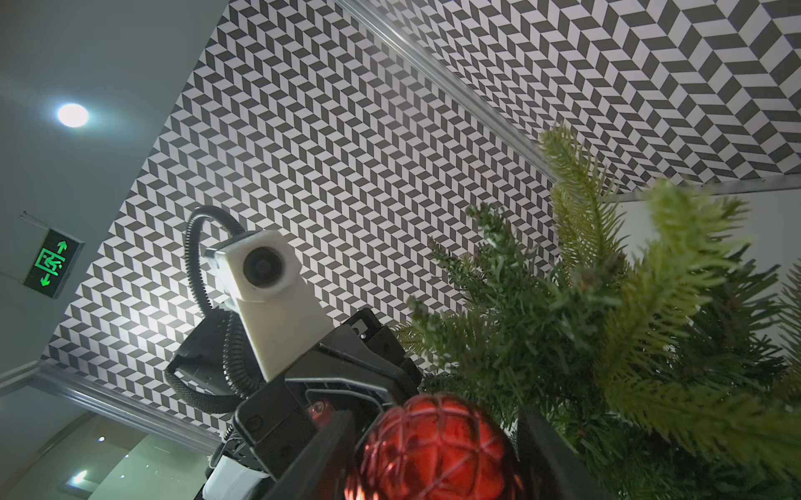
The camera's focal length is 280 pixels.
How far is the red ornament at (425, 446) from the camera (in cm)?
7.7
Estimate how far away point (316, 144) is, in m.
0.65
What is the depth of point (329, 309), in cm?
71.3
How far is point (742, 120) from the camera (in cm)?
36.1
